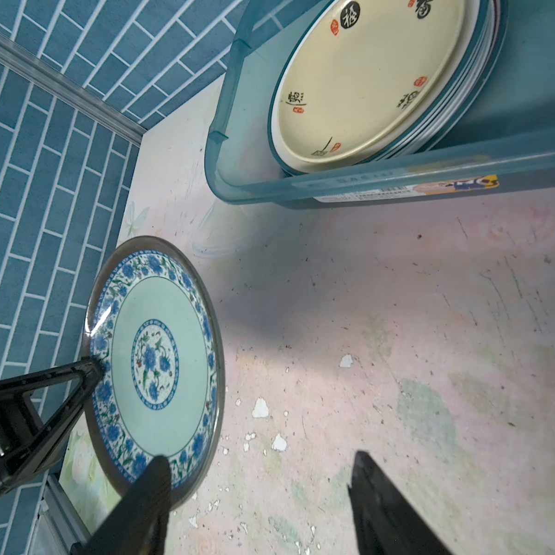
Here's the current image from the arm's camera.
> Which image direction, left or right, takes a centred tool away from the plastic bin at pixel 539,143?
left
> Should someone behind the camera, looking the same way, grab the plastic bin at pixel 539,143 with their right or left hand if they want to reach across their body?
left
